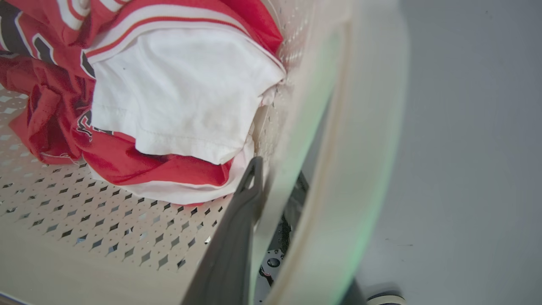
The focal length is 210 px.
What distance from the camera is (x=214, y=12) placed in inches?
5.26

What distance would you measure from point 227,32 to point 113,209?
0.18m

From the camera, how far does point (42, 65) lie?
17.4 centimetres

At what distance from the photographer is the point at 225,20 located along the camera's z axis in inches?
5.37

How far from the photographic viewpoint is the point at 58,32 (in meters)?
0.16

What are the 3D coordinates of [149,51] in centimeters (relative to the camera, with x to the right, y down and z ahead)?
(-8.5, -7.0, 14.6)

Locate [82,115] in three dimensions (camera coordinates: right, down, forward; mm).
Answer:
(-156, -29, 171)

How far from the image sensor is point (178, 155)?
0.590 ft

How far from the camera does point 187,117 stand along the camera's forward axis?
161 mm

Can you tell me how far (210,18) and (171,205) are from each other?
0.531 feet

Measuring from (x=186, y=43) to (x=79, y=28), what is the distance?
0.292 ft

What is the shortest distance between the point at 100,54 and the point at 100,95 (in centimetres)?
3.1

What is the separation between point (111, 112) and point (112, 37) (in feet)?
0.19

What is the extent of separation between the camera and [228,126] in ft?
0.55

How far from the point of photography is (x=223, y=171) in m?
0.18

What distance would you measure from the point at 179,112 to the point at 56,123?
13.2 cm

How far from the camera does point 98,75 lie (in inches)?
6.32

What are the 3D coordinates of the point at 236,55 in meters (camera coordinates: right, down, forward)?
(-0.022, -0.066, 0.145)
